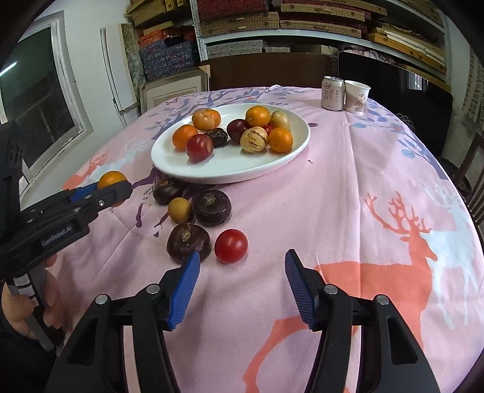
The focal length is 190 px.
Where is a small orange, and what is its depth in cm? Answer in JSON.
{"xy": [279, 137], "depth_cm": 24.2}
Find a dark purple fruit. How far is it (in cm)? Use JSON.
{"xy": [187, 238], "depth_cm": 16.5}
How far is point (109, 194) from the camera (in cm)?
12.9
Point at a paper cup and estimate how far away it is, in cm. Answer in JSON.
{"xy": [357, 92], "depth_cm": 33.5}
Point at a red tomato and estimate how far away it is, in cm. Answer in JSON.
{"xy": [230, 243], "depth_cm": 15.3}
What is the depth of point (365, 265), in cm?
13.8
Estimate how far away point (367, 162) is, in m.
0.23
